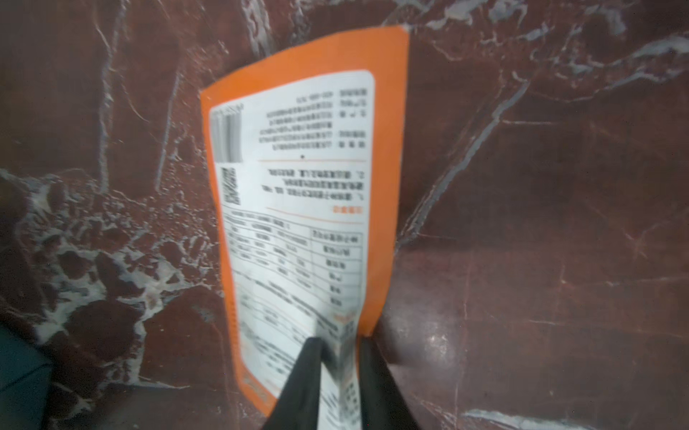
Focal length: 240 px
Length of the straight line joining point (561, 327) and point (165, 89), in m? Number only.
0.233
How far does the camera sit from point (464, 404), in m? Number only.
0.134
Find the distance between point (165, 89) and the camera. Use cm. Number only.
13.3
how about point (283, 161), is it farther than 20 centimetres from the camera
no
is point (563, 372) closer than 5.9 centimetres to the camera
no
